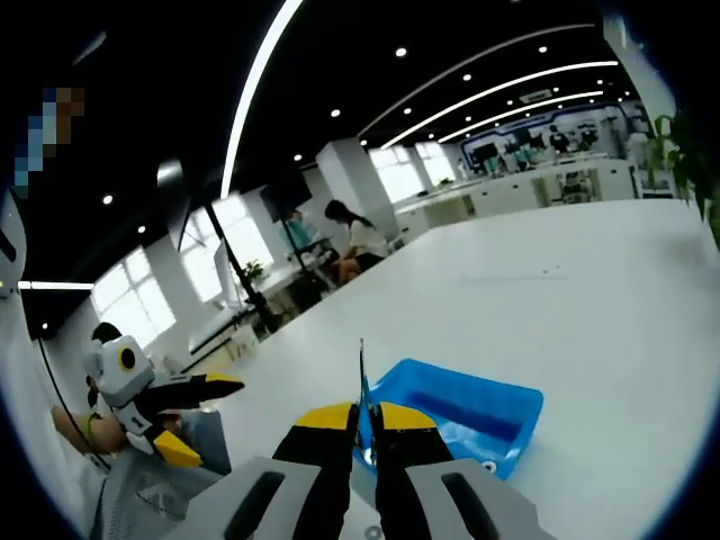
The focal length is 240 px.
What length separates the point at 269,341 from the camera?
0.682 metres

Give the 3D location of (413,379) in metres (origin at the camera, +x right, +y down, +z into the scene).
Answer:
(0.059, 0.106, 0.258)

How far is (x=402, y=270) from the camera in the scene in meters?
0.754

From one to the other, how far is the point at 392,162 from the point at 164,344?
6.197 m

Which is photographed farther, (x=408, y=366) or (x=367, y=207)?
(x=367, y=207)

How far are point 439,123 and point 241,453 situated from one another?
628.1 centimetres

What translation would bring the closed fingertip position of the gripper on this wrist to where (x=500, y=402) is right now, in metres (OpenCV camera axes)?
(0.117, 0.039, 0.042)

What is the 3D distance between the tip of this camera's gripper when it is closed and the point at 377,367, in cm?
24.2

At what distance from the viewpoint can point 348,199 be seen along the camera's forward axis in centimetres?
409.1

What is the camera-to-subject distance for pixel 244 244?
12.848 feet

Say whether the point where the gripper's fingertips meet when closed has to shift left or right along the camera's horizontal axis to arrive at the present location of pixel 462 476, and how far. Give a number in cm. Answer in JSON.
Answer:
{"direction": "right", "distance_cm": 2.3}

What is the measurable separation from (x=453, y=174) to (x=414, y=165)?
42.42 inches

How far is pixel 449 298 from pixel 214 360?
152.06 inches

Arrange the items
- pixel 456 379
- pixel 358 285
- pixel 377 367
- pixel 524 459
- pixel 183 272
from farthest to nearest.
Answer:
pixel 183 272, pixel 358 285, pixel 377 367, pixel 456 379, pixel 524 459

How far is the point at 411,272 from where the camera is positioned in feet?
2.293

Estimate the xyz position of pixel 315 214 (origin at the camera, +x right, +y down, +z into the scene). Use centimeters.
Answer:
(-95.2, -148.7, 454.8)

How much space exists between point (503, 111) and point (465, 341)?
6101mm

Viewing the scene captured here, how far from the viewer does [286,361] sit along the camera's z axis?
51.0cm

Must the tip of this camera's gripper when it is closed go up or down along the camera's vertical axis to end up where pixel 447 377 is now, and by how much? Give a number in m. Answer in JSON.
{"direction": "down", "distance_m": 0.027}

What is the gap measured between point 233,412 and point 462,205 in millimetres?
3828

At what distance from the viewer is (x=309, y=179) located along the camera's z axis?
4.505 metres

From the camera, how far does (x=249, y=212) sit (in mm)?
3945

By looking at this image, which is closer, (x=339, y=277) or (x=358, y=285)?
(x=358, y=285)

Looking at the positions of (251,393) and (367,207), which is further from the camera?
(367,207)

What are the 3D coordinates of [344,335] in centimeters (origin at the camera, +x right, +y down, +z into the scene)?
(-4.0, 10.4, 51.1)

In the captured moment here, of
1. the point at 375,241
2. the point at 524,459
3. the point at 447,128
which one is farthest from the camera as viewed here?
the point at 447,128

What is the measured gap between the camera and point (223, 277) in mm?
839
